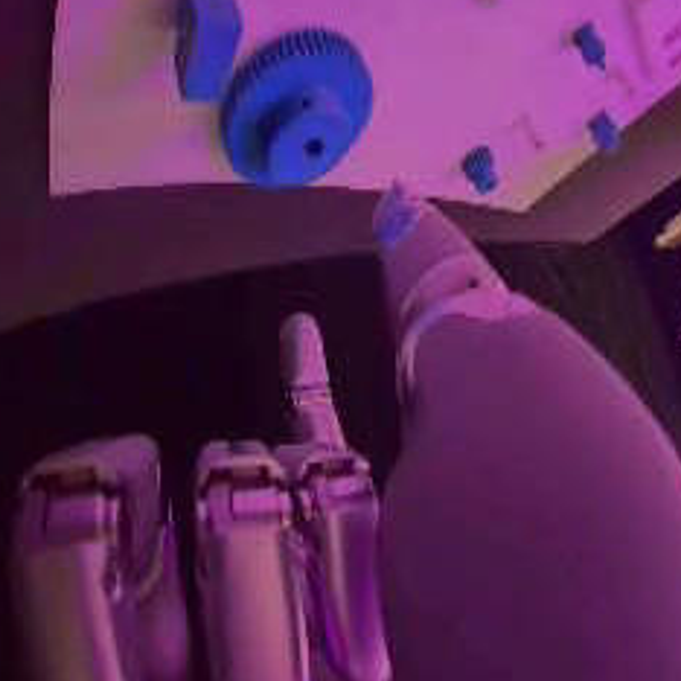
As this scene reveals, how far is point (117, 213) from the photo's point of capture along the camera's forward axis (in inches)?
5.96

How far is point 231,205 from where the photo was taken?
18.7cm

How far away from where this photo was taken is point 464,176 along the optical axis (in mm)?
264

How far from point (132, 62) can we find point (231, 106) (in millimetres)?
36

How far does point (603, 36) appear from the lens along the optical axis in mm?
168

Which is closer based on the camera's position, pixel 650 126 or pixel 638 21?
pixel 638 21

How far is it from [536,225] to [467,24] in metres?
0.358

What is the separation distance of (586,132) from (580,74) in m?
0.092

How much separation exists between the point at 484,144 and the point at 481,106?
0.041 metres

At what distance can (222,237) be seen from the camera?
0.205 m

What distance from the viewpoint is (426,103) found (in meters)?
0.181

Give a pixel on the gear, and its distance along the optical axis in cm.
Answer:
(292, 106), 12.9 cm

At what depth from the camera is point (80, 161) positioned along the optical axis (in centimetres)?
12.0

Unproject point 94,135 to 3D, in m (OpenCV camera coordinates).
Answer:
(-0.084, -0.056, 0.115)

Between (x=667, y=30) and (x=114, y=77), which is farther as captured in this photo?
(x=667, y=30)

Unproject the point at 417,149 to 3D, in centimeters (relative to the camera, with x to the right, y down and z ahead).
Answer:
(4.2, -8.9, 21.4)

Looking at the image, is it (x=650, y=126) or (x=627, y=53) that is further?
(x=650, y=126)

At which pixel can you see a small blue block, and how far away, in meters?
(205, 27), 0.082 meters

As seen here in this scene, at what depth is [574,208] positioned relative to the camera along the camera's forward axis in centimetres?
44.6
